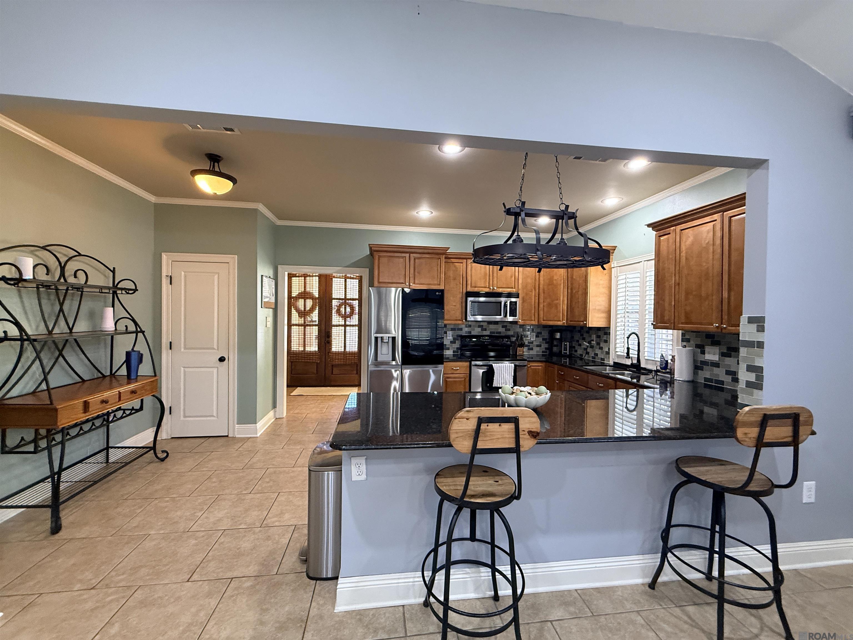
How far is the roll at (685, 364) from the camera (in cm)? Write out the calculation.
Edge pixels: (685, 347), (684, 381)
Real size ≈ 30.6 cm
Apparent size = √((685 − 684)² + (381 − 347)²) = 34 px
Focal length ≈ 340 px
Distance = focal length × real size ÷ apparent size = 340 × 30.6 ÷ 34 = 306.0 cm
